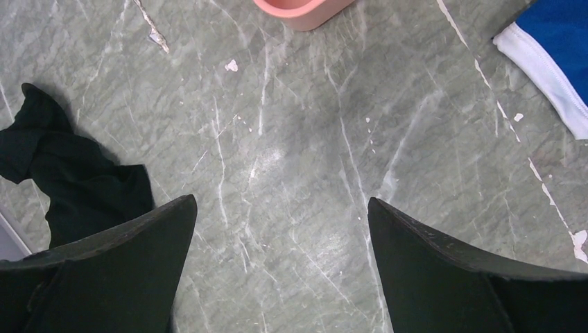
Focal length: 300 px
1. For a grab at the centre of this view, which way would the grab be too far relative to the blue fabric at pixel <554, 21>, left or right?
left
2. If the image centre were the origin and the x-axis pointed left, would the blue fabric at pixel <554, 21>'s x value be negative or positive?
negative
